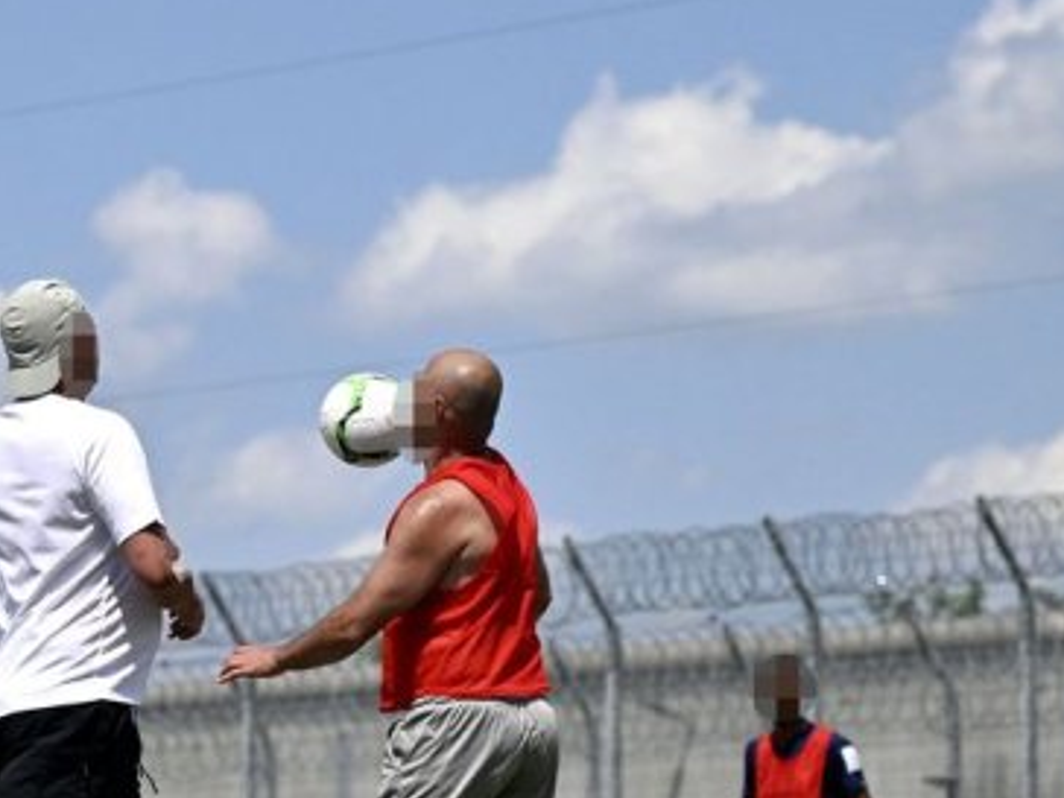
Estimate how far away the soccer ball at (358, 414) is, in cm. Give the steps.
Edges: (363, 371), (363, 468)
Physical size ~ 21.9 cm
Size in the image = 468 - 371 = 97 px
Focal length ~ 4540 px
Depth = focal length * physical size / size in the image = 4540 * 21.9 / 97 = 1025.0 cm
